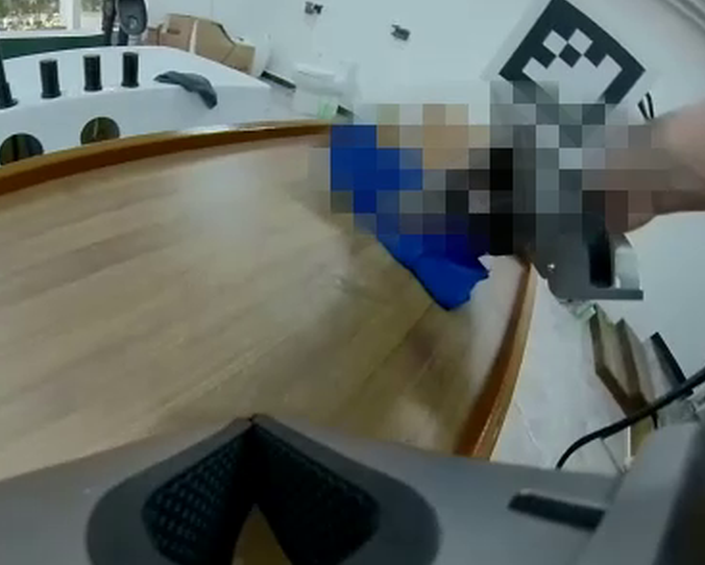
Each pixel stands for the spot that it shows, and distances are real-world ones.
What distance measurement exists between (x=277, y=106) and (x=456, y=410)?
10.199 ft

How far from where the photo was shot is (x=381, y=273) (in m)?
0.21

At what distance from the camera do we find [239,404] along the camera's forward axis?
0.11 m

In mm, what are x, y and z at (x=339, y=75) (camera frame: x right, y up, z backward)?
(-11, 2203, -2800)

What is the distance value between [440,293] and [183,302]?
0.17 m

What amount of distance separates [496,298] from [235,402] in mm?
247

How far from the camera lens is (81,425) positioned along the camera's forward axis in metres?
0.07

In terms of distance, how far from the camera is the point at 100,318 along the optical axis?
97mm

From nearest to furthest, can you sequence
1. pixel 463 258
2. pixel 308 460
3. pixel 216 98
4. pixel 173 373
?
pixel 308 460 < pixel 173 373 < pixel 463 258 < pixel 216 98

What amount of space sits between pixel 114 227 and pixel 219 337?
9.1 centimetres

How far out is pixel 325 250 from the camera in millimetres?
200

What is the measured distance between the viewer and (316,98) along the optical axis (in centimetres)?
268.4

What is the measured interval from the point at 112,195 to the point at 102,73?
0.78m

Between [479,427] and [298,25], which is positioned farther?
[298,25]

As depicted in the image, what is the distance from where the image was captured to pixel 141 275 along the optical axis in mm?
119

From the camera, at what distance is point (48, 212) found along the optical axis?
103 millimetres

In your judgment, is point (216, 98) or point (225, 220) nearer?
point (225, 220)

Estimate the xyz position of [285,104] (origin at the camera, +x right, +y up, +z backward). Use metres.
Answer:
(-0.595, 1.863, -2.709)

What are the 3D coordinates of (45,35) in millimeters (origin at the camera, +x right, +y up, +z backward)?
(-1724, 1614, -775)

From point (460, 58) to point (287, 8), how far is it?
7.248 feet

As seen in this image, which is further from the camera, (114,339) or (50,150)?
(50,150)

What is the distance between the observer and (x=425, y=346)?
0.19 meters

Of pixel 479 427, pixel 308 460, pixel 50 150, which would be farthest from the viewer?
pixel 50 150
